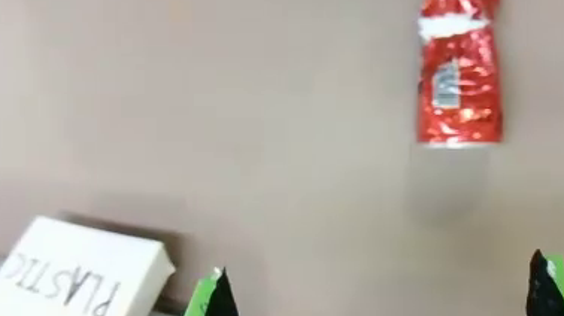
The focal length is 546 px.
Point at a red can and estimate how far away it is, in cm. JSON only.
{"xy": [460, 54], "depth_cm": 29.3}
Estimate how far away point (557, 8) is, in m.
0.322
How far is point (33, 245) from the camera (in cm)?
35.5
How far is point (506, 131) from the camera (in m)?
0.332
